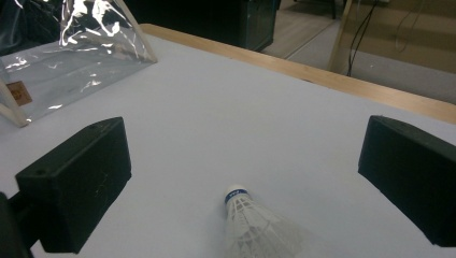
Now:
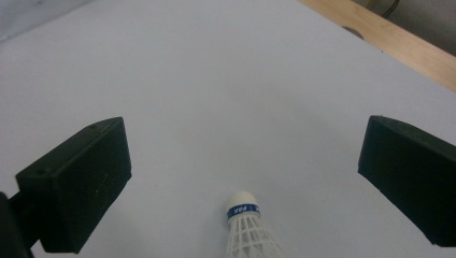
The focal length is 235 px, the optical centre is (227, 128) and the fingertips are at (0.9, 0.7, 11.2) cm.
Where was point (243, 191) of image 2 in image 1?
[236, 186]
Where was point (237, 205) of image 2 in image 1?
[230, 192]
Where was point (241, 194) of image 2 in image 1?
[235, 185]
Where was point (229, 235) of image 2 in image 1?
[227, 221]
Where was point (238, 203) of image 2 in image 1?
[231, 190]
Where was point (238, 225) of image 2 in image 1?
[233, 206]
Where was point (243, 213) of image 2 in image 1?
[236, 196]
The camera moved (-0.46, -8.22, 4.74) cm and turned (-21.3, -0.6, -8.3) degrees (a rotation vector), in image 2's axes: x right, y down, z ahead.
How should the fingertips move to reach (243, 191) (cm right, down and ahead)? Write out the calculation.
Same point in image 1: (236, 186)
Lens distortion: small
With the camera's turn undone = (236, 186) rotated by (21.3, 0.6, 8.3) degrees = (236, 98)
Parallax in y = 98 - 191 = -93 px
Pixels from centre = 98 - 128 = -30 px
Depth = (focal length × move down - pixels from centre × move ahead) / parallax = (235 × (-8.22) - (-30) × 4.74) / (-93) = (-1931.7 - (-142.2)) / (-93) = -1789.5 / (-93) = 19.2 cm
Right of the camera = (x - centre x) × depth / focal length = (243 - 227) × 19.2 / 235 = 1.3 cm
Down from the camera = (y - centre y) × depth / focal length = (191 - 128) × 19.2 / 235 = 5.1 cm
From the fingertips = (right, down, depth) - fingertips = (1.3, 5.1, 19.2) - (0.9, 0.7, 11.2) = (0.4, 4.4, 8.0) cm
Between the fingers? no
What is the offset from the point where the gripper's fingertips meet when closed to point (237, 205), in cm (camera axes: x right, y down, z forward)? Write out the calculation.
Same point in image 1: (230, 192)
Lens distortion: small
With the camera's turn undone = (230, 192) rotated by (21.3, 0.6, 8.3) degrees = (230, 103)
Parallax in y = 103 - 205 = -102 px
Pixels from centre = 103 - 128 = -25 px
Depth = (focal length × move down - pixels from centre × move ahead) / parallax = (235 × (-8.22) - (-25) × 4.74) / (-102) = (-1931.7 - (-118.5)) / (-102) = -1813.2 / (-102) = 17.8 cm
Right of the camera = (x - centre x) × depth / focal length = (237 - 227) × 17.8 / 235 = 0.8 cm
Down from the camera = (y - centre y) × depth / focal length = (205 - 128) × 17.8 / 235 = 5.8 cm
From the fingertips = (right, down, depth) - fingertips = (0.8, 5.8, 17.8) - (0.9, 0.7, 11.2) = (-0.1, 5.1, 6.6) cm
Between the fingers? no
